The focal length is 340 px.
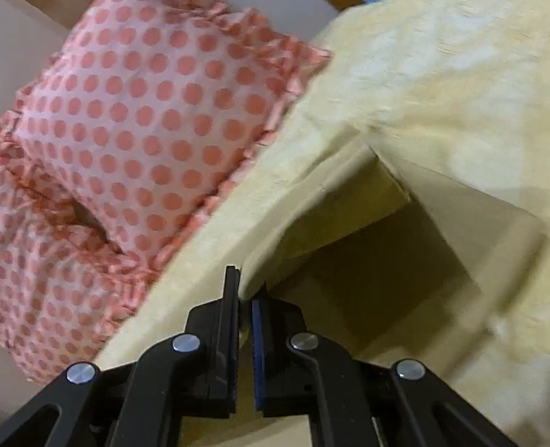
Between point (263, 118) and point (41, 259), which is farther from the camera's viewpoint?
point (41, 259)

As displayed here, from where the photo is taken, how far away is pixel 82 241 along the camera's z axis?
1.883 ft

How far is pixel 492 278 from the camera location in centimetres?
10.3

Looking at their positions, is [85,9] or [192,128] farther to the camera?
[85,9]

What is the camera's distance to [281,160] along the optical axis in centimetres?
34.2

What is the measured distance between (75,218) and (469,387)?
695mm

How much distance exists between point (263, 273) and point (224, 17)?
48.5cm

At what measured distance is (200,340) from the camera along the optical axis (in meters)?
0.083

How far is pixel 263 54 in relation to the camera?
0.457 m

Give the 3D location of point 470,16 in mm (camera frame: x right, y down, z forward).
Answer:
(147, -143, 182)

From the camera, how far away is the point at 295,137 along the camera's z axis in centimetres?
34.2

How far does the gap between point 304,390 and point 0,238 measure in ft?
2.336

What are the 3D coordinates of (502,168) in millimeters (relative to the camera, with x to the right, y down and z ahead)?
(99, -21, 121)

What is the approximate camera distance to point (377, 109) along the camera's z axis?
0.766ft

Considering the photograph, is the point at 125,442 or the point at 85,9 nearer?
the point at 125,442

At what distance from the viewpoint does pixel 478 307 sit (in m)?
0.104

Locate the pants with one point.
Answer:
(384,217)

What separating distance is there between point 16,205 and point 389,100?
65.6 cm
